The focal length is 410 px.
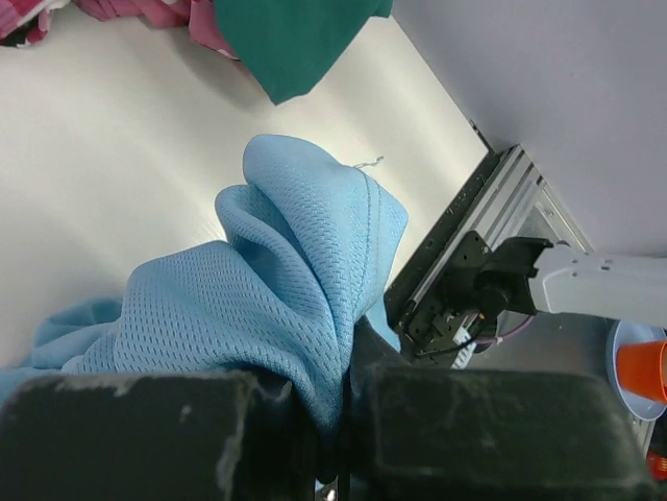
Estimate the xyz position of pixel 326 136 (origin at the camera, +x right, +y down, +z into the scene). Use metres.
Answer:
(-0.013, -0.146, 0.524)

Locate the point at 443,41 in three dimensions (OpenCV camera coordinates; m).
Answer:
(0.176, -0.342, 0.662)

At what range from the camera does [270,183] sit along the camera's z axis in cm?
12.0

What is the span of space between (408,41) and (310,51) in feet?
0.95

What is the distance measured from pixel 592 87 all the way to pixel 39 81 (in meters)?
0.69

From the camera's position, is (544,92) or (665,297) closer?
(665,297)

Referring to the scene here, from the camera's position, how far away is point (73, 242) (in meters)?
0.37

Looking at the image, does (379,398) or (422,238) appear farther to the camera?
(422,238)

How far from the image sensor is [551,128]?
0.66 m

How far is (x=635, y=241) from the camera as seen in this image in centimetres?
70.2

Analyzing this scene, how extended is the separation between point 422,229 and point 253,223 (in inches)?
19.34

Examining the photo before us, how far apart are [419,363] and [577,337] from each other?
359mm

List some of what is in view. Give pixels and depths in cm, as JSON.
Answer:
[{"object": "cloth", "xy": [281, 303], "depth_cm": 9.3}]

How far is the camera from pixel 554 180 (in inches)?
28.22

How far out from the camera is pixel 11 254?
0.34 meters

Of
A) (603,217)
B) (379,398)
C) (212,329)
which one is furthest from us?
(603,217)

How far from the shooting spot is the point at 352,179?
13.3 centimetres

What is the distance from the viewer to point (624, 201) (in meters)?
0.67
